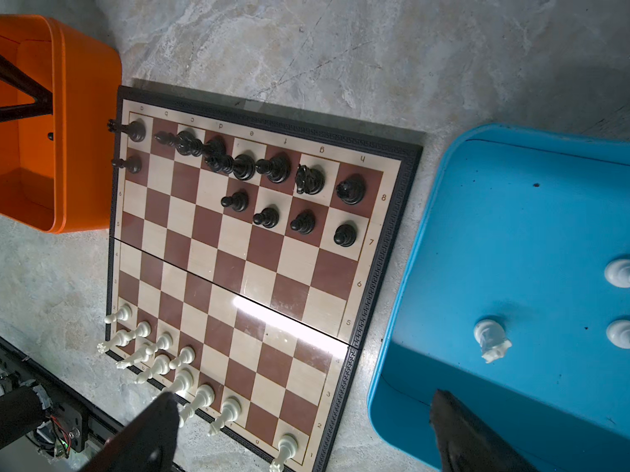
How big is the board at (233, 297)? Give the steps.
Real span ≈ 28.3 cm
Opposite edges: (208, 421), (270, 117)
Span in the image = √((270 − 208)² + (421 − 117)²) = 310 px
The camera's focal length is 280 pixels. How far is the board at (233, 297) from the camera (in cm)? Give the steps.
Distance from the camera = focal length × real span ÷ span in the image = 280 × 28.3 ÷ 310 = 25.6 cm
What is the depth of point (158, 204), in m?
0.277
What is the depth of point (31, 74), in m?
0.341
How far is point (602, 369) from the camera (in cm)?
17.6
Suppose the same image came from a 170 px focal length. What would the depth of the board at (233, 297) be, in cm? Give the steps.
Distance from the camera = focal length × real span ÷ span in the image = 170 × 28.3 ÷ 310 = 15.5 cm
